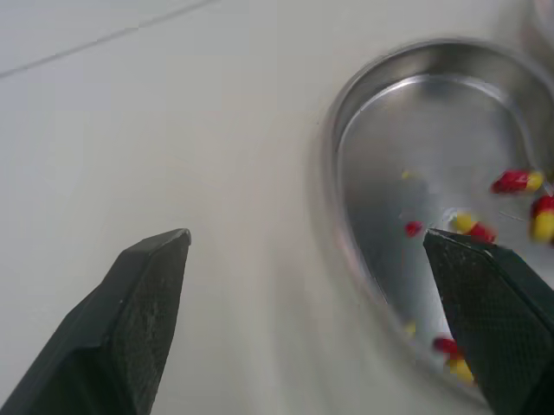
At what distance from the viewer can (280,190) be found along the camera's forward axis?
7.45 inches

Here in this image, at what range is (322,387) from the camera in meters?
0.149

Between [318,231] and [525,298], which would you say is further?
[318,231]

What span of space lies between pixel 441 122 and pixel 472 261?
13.5 cm

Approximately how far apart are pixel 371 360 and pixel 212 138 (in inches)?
5.99

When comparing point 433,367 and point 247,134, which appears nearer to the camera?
point 433,367

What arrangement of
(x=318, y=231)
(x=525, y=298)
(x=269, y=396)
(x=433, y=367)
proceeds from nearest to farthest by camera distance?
(x=525, y=298), (x=433, y=367), (x=269, y=396), (x=318, y=231)

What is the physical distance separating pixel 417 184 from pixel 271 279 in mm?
92

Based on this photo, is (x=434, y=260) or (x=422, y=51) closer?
(x=434, y=260)

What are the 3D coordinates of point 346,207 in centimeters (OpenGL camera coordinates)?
(3.3, 0.0, -17.9)

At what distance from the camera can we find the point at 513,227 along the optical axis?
163mm

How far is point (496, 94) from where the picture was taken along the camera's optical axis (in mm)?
181

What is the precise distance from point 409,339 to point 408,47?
0.493 ft

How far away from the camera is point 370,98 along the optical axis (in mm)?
194

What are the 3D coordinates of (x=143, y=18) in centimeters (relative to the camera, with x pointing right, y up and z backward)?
(-11.5, 15.4, -27.2)

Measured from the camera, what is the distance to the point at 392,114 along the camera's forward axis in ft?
0.642

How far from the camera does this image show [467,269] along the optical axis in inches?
3.13

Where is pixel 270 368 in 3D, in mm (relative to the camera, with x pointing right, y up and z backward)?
(-6, -75, -155)

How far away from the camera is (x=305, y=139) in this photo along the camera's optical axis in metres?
0.200

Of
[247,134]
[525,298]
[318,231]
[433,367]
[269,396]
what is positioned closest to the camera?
[525,298]

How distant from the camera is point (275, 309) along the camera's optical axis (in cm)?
16.5

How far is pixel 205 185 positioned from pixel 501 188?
15.7cm

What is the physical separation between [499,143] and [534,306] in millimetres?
143
